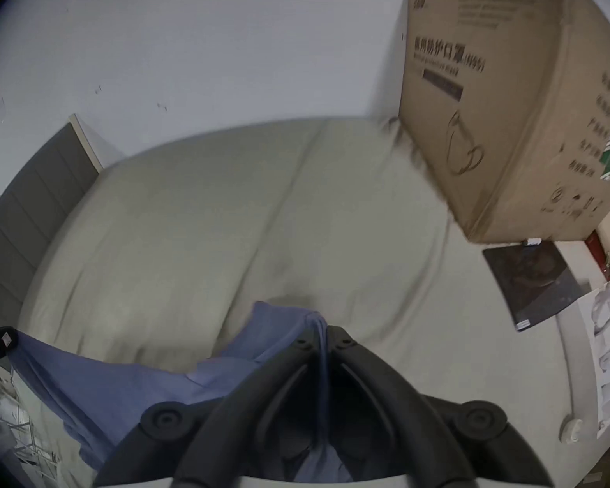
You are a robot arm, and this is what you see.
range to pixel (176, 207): 48.4cm
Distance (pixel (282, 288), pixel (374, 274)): 14.2cm
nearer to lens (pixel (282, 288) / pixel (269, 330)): pixel (269, 330)
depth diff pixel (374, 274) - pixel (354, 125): -32.9cm
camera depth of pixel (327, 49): 54.0cm
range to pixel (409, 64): 50.8cm
